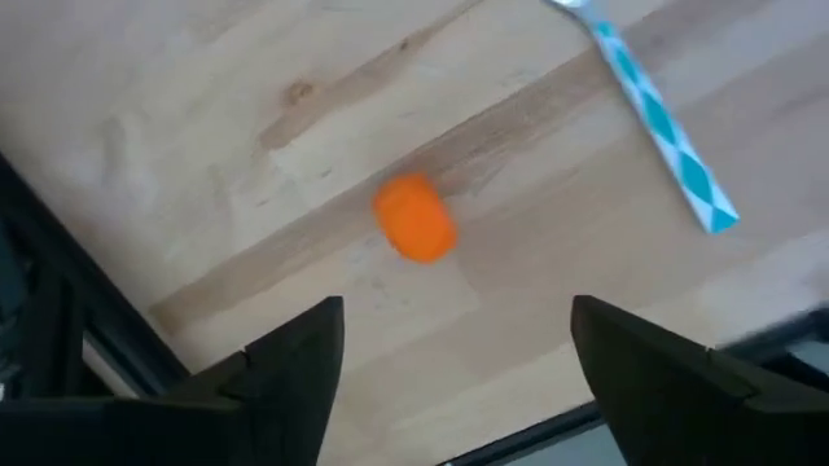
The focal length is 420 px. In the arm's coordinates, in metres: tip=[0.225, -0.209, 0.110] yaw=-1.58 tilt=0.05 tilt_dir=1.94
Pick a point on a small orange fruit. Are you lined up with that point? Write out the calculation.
Small orange fruit: pixel (416, 221)
Spot straight below the gripper: (449, 208)
Gap right in the image ≈ -0.015 m
Gap up in the image ≈ -0.004 m
Image right, in the arm's axes = (cos(yaw), sin(yaw)) = (cos(-1.58), sin(-1.58)) = (-0.009, -1.000)
Image up, in the arm's axes = (-sin(yaw), cos(yaw)) = (1.000, -0.009)
Move = gap right × image right + gap up × image up = -0.015 × (-0.009, -1.000) + (-0.004) × (1.000, -0.009) = (-0.004, 0.015) m
New position = tip + move = (0.225, -0.209) + (-0.004, 0.015) = (0.221, -0.194) m
Distance to move = √((-0.004)² + 0.015²) = 0.016 m
Lined up (within 0.02 m)? 0.016 < 0.02, so yes
